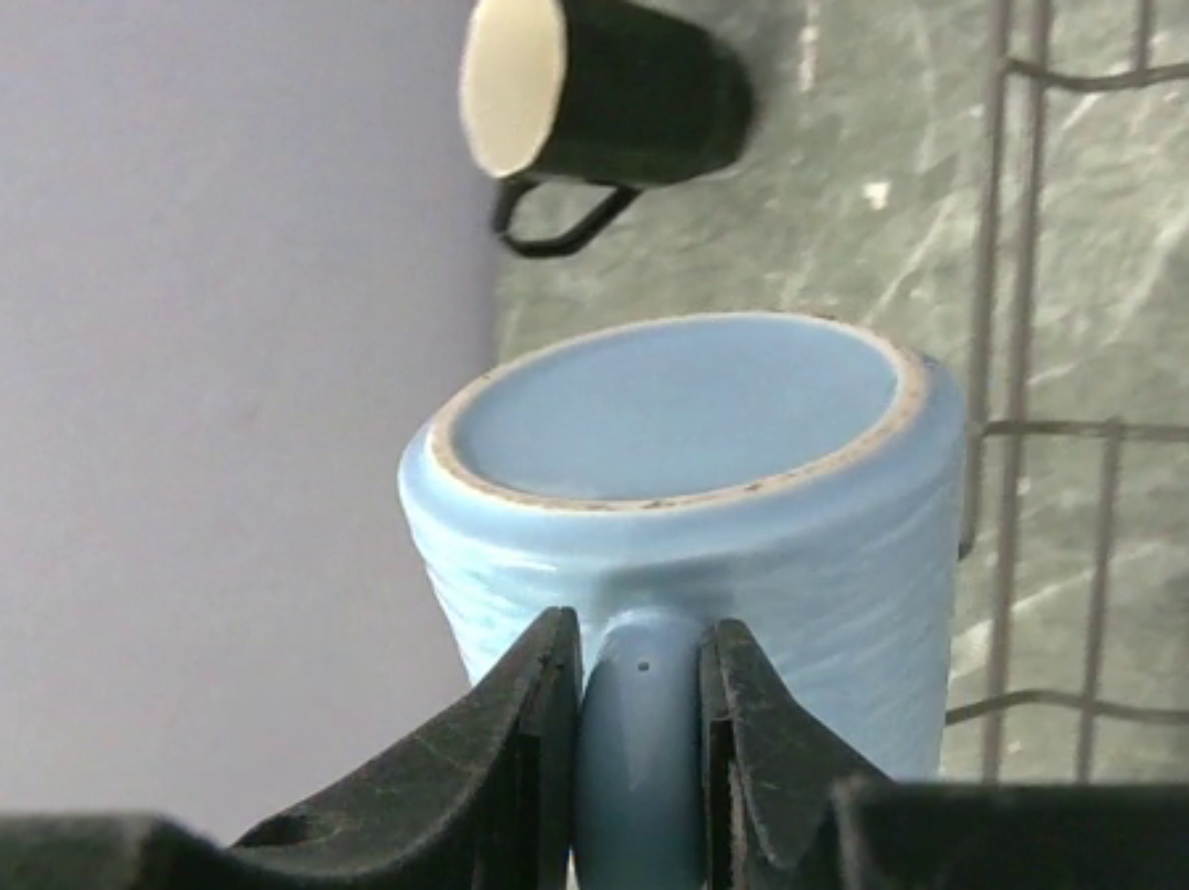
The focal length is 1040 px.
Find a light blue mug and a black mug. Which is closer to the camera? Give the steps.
Light blue mug: at (732, 435), depth ~ 19.1 cm
Black mug: at (591, 86), depth ~ 41.1 cm
Comparison: 19.1 < 41.1
Closer: light blue mug
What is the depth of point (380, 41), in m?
0.644
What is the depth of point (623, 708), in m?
0.134
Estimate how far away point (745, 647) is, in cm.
12.6
